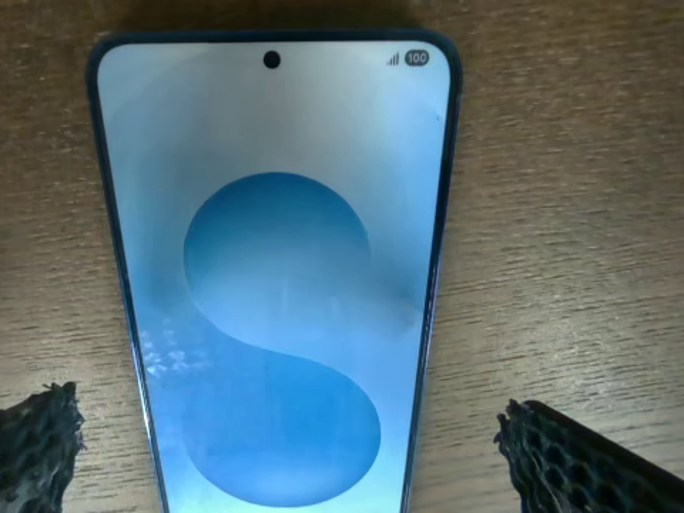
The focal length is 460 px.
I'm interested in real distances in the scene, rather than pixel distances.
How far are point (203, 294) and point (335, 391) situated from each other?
0.146 feet

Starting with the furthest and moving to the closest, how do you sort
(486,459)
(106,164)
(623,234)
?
(486,459) → (623,234) → (106,164)

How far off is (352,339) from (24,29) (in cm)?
10.4

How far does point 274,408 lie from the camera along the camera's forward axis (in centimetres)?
12.6

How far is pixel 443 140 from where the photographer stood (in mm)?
101

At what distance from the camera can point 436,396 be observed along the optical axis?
0.141 meters

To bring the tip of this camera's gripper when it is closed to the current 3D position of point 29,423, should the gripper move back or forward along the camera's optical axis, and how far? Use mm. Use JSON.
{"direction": "back", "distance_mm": 21}

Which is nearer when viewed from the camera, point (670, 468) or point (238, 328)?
point (238, 328)

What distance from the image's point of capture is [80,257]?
0.381 ft

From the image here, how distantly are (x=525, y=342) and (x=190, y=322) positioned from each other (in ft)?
0.305

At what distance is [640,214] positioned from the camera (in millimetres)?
124

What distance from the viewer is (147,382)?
0.400ft

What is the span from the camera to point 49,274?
0.385 feet

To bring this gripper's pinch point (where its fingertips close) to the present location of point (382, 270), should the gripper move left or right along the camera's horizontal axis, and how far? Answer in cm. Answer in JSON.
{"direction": "right", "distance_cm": 1.9}

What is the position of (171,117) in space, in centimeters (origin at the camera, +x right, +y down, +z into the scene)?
(-3.6, -2.9, 9.5)

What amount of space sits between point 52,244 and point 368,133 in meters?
0.086

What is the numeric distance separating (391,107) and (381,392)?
2.91 inches

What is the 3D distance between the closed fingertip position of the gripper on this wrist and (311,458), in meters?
0.046

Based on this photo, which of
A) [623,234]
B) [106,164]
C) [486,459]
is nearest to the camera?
[106,164]

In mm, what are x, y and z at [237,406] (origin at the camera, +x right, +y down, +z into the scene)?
(-29, 41, 125)

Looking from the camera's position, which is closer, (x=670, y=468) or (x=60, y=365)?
(x=60, y=365)

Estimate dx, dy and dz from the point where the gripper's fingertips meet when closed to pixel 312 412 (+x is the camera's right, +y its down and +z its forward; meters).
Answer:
(0.002, 0.009, 0.033)

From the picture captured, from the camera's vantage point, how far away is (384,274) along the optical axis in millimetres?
113

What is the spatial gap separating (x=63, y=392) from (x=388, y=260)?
0.075 meters

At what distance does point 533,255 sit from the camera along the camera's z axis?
0.126 metres

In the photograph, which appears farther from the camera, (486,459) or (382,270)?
(486,459)

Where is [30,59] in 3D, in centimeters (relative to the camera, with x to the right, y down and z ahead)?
(-7.0, -4.4, 9.7)
